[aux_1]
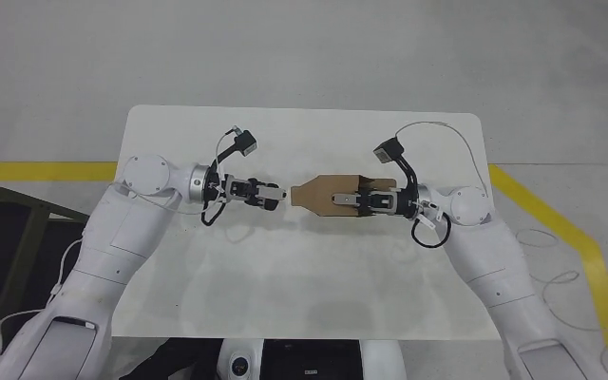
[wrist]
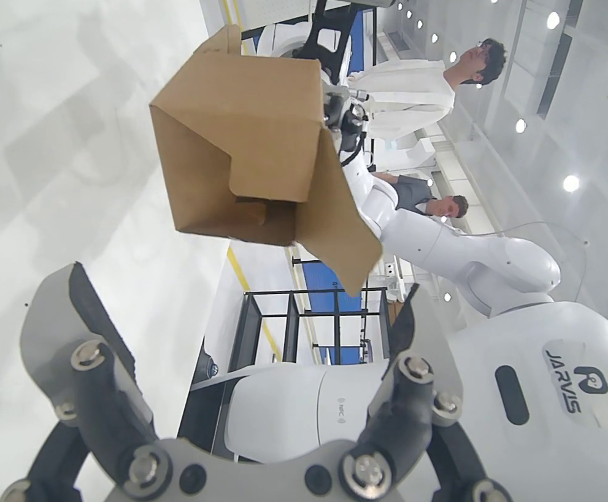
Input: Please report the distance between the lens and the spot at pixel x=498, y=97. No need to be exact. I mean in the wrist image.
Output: Its depth is about 4775 mm.
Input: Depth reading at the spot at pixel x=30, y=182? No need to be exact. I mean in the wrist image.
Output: I'd estimate 172 mm.
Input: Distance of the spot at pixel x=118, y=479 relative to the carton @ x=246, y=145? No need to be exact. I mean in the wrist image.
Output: It comes to 132 mm.
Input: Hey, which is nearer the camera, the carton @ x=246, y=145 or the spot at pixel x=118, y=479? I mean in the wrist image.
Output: The spot at pixel x=118, y=479 is nearer.
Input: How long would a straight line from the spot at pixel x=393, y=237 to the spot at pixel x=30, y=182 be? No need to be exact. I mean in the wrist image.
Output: Just about 545 mm.
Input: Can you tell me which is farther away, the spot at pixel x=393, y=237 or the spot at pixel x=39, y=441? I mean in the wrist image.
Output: I'd go with the spot at pixel x=393, y=237.
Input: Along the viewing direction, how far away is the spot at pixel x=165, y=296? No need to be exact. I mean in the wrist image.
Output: Somewhere near 333 mm.
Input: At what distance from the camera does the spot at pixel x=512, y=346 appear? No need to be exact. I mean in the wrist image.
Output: 391 mm from the camera.
